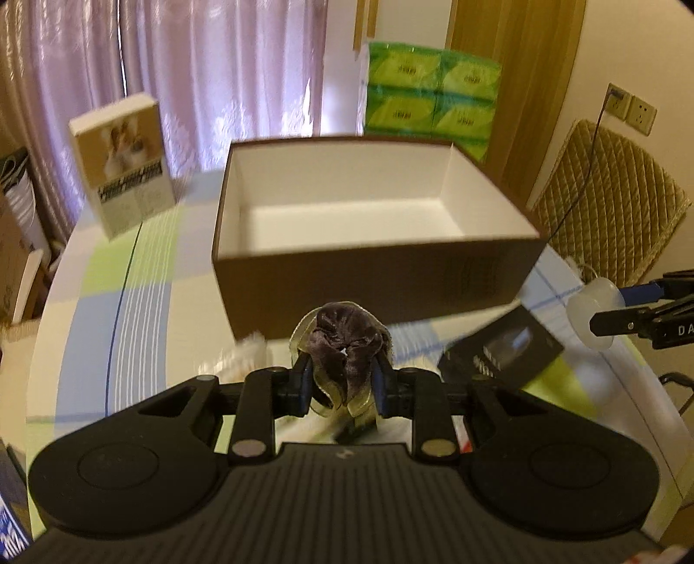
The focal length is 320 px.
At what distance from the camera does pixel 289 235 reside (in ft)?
1.444

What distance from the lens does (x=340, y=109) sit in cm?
127.6

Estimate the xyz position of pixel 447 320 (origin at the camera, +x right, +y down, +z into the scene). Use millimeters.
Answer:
(119, 50, 361)

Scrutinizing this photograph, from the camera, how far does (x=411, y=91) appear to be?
0.499 m

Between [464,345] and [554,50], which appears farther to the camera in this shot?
[554,50]

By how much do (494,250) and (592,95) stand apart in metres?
0.830

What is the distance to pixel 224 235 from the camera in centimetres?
28.2

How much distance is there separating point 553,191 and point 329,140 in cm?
75.4

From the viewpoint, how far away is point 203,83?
1.061m

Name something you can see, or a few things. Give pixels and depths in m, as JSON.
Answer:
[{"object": "open brown box", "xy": [369, 269], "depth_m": 0.274}, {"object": "checked tablecloth", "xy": [130, 313], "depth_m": 0.322}, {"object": "black packet", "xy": [499, 347], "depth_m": 0.287}, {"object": "dark velvet scrunchie", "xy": [347, 343], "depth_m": 0.140}, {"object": "small printed carton", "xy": [124, 163], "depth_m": 0.358}]

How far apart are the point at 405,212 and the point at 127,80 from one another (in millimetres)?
1203

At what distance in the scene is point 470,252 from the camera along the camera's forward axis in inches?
11.26

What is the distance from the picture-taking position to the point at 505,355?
281 millimetres

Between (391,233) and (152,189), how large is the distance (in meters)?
0.372

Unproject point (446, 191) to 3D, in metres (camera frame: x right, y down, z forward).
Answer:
(0.169, -0.143, 0.507)

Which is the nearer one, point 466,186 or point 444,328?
point 444,328

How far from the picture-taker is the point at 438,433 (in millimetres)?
65

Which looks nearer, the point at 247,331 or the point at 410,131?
the point at 247,331
